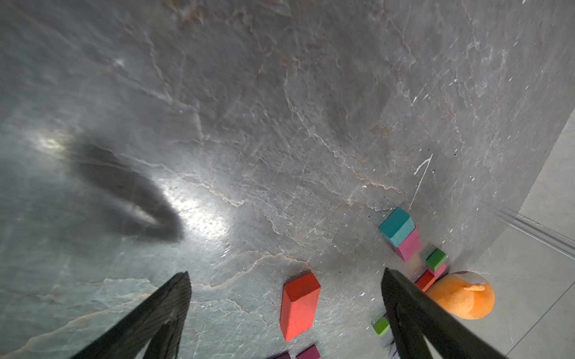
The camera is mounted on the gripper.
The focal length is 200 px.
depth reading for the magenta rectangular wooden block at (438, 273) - 383 mm
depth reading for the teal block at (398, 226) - 196 mm
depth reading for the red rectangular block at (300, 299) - 162 mm
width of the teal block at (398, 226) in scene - 29 mm
